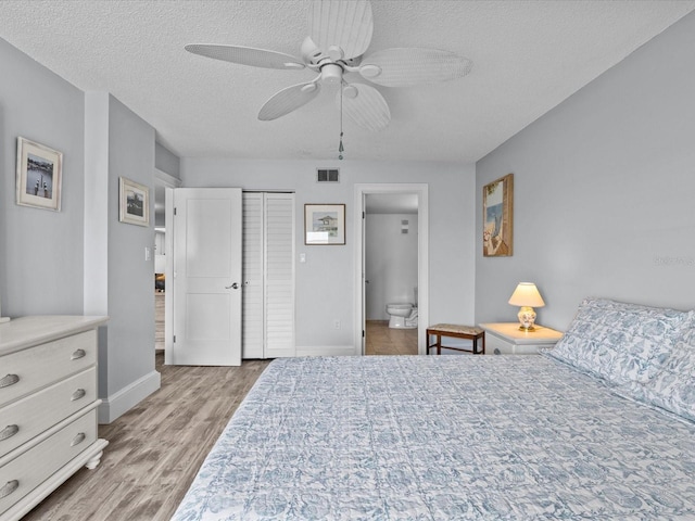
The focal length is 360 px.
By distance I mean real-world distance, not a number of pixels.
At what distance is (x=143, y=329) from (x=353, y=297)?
7.39 feet

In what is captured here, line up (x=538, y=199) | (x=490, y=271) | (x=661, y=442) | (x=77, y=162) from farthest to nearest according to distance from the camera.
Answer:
(x=490, y=271), (x=538, y=199), (x=77, y=162), (x=661, y=442)

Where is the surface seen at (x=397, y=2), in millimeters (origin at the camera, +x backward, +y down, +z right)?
(-1712, -1215, 238)

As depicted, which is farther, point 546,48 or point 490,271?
point 490,271

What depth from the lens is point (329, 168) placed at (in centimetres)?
445

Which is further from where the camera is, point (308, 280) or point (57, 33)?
point (308, 280)

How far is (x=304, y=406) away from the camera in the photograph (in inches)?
58.5

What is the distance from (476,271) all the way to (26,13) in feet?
14.4

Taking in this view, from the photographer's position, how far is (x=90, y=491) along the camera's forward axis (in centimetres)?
193

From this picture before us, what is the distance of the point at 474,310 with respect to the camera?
179 inches

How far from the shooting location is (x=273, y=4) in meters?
1.73

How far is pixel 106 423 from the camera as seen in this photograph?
2695 millimetres

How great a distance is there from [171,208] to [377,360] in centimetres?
322

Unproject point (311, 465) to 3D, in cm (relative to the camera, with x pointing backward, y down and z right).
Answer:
(-107, 60, -11)

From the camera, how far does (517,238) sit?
351cm

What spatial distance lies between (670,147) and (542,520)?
2016 mm

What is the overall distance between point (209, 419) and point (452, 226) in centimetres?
337

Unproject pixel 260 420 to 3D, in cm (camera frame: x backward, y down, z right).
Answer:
(-135, 59, -32)

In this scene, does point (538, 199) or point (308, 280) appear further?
point (308, 280)

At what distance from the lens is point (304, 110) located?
295 cm

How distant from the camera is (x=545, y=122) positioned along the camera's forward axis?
303cm

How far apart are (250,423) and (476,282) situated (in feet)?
12.3

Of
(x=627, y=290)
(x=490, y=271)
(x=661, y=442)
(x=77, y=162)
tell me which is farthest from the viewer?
(x=490, y=271)
